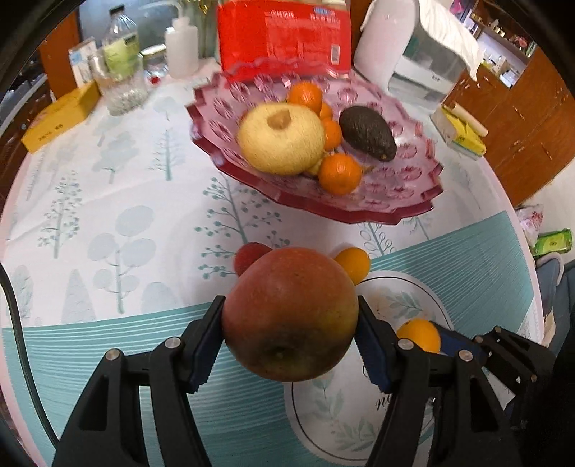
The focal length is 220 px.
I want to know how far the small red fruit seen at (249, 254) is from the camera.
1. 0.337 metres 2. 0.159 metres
2
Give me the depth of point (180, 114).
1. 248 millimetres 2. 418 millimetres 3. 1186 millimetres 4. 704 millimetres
1
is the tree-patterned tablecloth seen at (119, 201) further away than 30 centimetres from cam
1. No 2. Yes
1
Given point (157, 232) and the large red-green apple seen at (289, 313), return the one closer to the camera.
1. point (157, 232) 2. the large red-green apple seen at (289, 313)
2
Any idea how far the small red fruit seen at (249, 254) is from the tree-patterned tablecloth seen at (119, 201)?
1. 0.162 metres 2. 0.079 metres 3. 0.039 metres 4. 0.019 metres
1
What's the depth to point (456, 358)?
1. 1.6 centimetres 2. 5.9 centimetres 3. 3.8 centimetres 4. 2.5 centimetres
2
